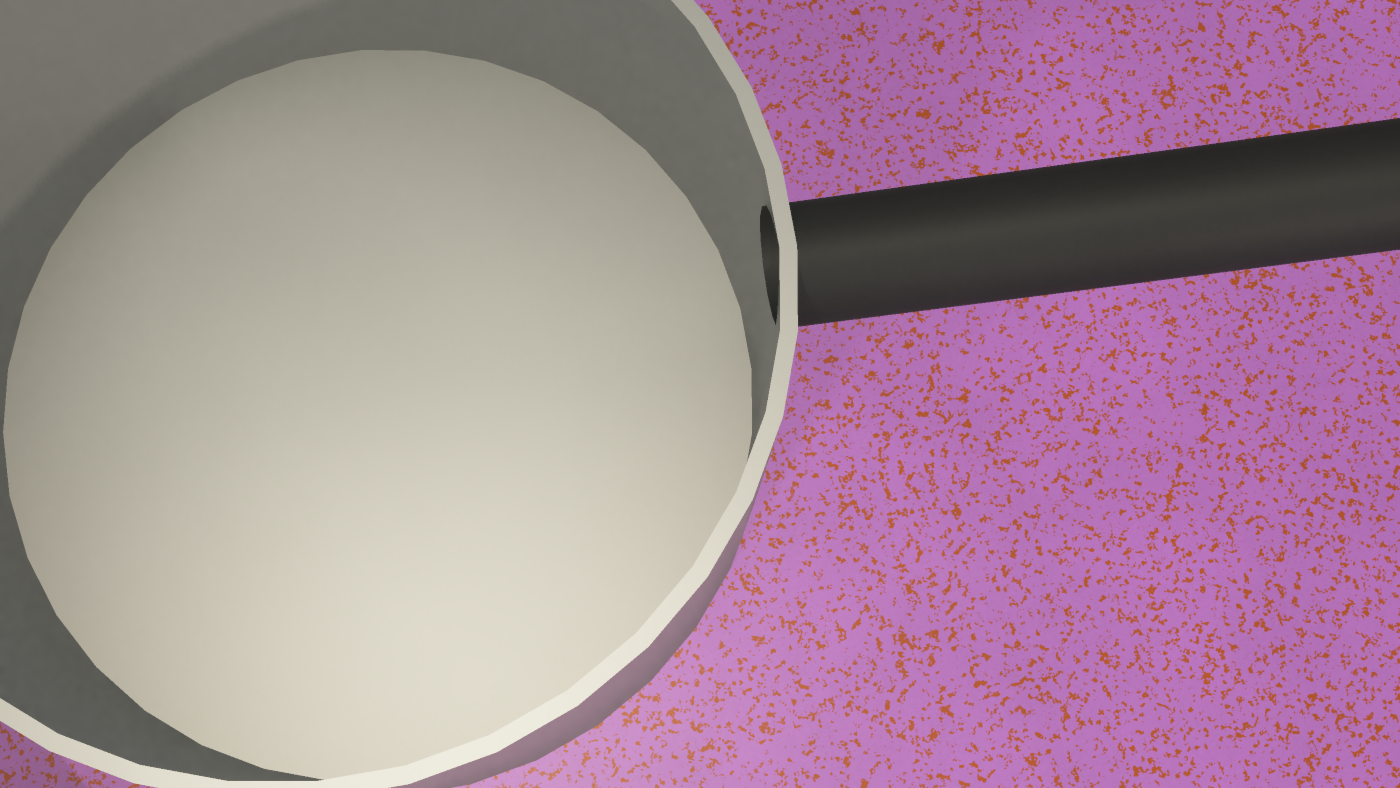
The spot at pixel (22, 637) is how far from the camera? [cm] Leave out the unit. 38.5
What is the distance between the camera and the spot at pixel (355, 623)? [cm] Leave out the unit. 42.2
80 centimetres — is the spot at pixel (975, 751) closer than that to the camera? Yes
Tell me how far into the scene the spot at pixel (730, 332) sits, measured from the camera. [cm] Leave out the unit. 43.5
how far away is the spot at pixel (1352, 625) from the camera in this shot
[cm] Leave out the unit. 42.6
I need to know: is the spot at pixel (617, 105) over 29 centimetres from the camera? Yes
what is distance of the spot at pixel (1017, 16) to the camera
[cm] Leave out the unit. 45.5
